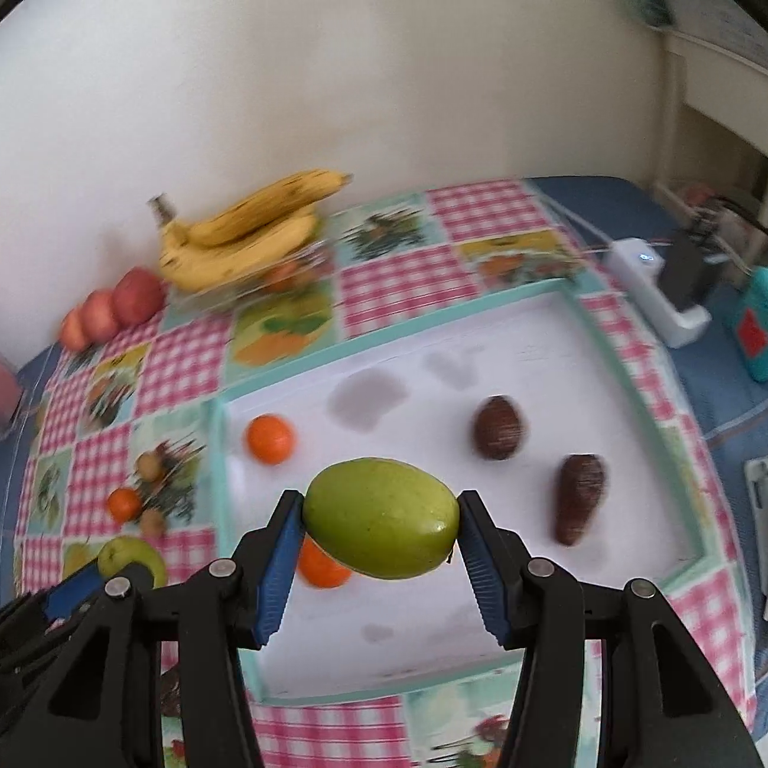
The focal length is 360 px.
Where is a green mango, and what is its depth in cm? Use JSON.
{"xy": [383, 518], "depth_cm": 10.0}
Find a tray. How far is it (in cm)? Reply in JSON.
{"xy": [403, 390], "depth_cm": 26.3}
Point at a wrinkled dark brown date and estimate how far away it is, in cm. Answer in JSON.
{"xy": [580, 486], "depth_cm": 17.8}
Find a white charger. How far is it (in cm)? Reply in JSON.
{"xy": [633, 262], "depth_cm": 25.3}
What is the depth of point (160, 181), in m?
0.338
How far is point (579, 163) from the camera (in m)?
0.367
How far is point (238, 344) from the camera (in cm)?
33.3
